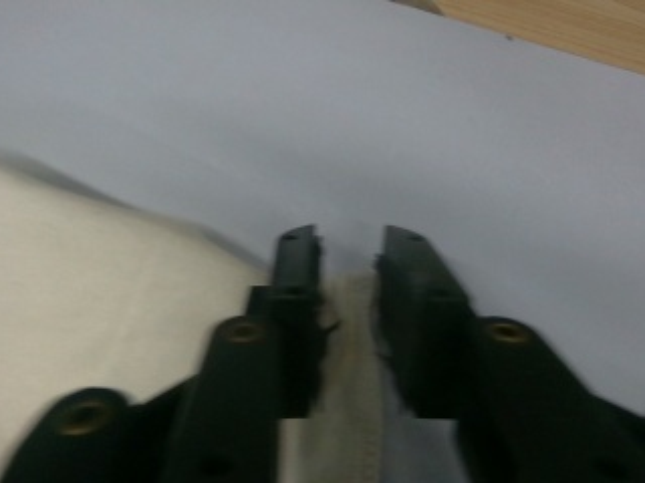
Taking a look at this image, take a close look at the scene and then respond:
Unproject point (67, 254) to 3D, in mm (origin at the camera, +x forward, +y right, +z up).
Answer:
(90, -54, -3)

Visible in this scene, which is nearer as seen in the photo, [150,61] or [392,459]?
[392,459]

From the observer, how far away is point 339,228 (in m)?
0.127

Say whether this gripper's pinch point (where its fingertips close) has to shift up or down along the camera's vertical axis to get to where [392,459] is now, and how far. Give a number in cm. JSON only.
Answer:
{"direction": "down", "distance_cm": 3.5}

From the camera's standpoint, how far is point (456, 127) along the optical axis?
14.6 cm

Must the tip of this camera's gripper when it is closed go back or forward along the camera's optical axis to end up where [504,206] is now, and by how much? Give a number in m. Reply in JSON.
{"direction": "forward", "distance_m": 0.020}

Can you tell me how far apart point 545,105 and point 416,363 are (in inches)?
4.71

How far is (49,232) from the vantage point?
0.303 feet

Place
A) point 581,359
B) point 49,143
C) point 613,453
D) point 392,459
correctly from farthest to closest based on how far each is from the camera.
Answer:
point 49,143 > point 581,359 > point 392,459 > point 613,453

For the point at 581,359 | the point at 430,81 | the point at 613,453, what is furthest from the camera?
the point at 430,81

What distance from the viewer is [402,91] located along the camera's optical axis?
15.2 centimetres

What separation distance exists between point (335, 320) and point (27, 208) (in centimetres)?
7.3

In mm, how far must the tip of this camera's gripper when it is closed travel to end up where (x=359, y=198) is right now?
28

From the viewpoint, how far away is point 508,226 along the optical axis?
0.130 meters

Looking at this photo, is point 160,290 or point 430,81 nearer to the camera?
point 160,290

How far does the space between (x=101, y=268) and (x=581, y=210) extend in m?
0.132

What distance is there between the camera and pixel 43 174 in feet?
0.425

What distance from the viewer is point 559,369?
6.1 centimetres

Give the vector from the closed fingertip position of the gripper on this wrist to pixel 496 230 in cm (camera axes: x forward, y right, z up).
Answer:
(1.7, 4.6, 1.0)

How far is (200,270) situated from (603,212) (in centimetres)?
11.8

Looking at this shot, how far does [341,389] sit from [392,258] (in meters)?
0.028

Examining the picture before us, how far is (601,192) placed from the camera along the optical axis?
13.7 cm

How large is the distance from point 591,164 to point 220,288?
0.404 ft

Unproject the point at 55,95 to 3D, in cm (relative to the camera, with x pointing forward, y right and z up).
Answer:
(14.3, -9.0, 4.9)

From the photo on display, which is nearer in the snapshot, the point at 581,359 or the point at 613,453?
the point at 613,453

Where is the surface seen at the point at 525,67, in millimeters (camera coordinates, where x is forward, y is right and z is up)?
(161, 73, 63)

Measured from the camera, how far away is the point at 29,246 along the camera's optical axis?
9.1 centimetres
